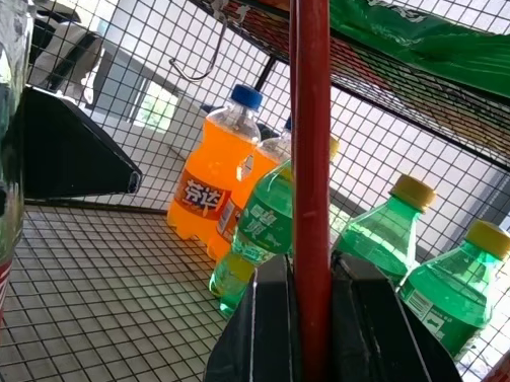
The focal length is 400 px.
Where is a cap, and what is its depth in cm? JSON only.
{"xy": [408, 188], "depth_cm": 28.0}
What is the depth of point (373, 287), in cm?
7.3
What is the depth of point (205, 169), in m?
0.369
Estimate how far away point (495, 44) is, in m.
0.109
